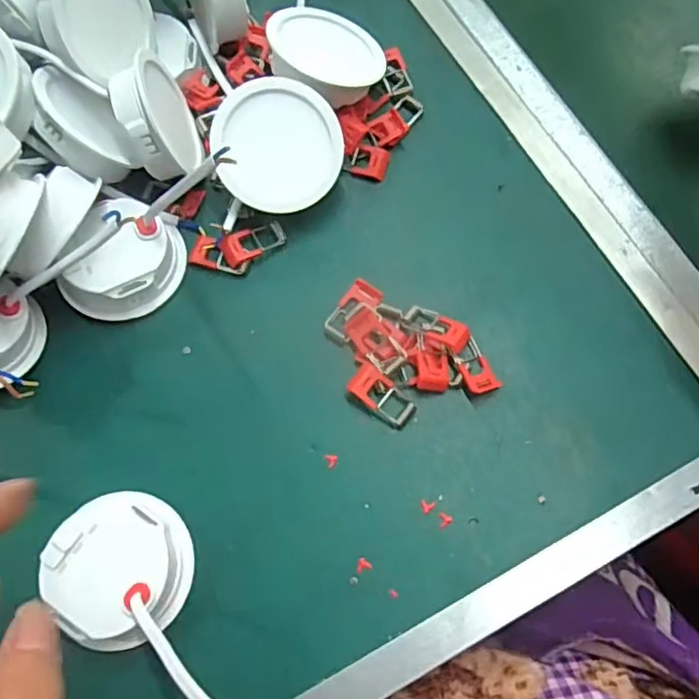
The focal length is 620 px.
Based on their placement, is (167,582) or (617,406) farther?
(617,406)

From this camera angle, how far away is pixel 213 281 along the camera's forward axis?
357 millimetres

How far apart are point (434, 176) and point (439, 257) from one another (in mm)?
54

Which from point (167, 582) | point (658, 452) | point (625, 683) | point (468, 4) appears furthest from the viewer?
point (468, 4)

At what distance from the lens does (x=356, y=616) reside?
0.30 meters

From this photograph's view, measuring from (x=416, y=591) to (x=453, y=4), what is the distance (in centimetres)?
37.2

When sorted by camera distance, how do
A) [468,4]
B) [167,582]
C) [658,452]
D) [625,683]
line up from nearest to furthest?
[167,582] → [658,452] → [625,683] → [468,4]

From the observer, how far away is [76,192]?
326 millimetres

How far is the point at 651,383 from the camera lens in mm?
335

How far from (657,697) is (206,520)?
0.27 meters

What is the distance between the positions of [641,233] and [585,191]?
0.04 meters

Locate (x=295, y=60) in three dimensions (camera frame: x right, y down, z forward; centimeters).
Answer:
(-3.1, -16.4, 35.2)

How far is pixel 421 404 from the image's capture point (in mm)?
333

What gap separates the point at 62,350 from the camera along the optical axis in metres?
0.35

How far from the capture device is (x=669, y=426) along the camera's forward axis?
12.85 inches

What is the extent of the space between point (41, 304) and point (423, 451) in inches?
9.03

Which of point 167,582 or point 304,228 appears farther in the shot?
point 304,228

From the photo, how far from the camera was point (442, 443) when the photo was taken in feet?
1.07

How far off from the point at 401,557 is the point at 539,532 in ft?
0.23

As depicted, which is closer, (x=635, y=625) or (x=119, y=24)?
(x=119, y=24)

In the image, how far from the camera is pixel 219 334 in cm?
34.8

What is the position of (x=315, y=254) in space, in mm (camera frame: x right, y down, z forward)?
(-20, -56, 362)

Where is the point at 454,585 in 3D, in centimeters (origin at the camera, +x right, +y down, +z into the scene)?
(5.1, 11.5, 30.4)
